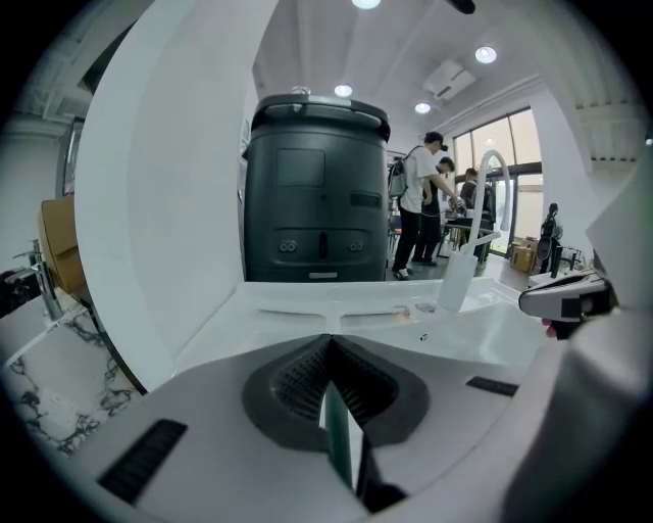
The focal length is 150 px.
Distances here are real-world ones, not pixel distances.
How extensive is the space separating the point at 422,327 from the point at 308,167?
507mm

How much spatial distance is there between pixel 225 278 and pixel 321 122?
1.736 ft

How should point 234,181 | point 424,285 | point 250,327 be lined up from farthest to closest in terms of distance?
point 424,285 → point 234,181 → point 250,327

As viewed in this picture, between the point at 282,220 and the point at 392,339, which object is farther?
the point at 282,220

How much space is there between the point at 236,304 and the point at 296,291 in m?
0.115

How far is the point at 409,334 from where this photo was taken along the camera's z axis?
0.768 ft

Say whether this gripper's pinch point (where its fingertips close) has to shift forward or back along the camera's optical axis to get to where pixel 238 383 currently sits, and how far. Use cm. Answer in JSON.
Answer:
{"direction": "back", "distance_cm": 6.3}

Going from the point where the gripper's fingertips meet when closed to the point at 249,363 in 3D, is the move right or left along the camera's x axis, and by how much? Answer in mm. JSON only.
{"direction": "left", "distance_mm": 47}

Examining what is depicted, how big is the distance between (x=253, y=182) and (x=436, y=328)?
0.616 meters

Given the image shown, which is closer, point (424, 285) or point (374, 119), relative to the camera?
point (424, 285)

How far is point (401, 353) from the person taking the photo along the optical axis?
7.1 centimetres

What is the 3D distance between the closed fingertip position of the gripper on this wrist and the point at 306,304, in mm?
170

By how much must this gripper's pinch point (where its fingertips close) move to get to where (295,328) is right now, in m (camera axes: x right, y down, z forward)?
(-0.057, 0.051, 0.109)

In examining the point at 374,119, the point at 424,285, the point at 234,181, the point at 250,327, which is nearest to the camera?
the point at 250,327

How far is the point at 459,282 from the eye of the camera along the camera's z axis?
24.4 centimetres

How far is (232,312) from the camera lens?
8.96 inches

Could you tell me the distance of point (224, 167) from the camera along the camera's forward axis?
0.230 m

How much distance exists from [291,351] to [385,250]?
56.3 centimetres

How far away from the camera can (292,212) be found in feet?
1.524

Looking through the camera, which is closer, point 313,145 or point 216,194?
point 216,194

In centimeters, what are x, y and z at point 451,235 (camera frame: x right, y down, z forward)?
(284.6, -56.1, 298.0)

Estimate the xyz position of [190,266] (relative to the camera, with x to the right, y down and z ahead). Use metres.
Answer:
(-0.186, 0.009, 0.167)

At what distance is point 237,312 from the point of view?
0.232m

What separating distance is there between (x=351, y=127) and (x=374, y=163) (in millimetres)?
150

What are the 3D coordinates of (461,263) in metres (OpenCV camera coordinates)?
(0.251, 0.006, 0.236)

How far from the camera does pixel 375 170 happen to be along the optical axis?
483 millimetres

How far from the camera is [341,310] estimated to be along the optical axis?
0.853 ft
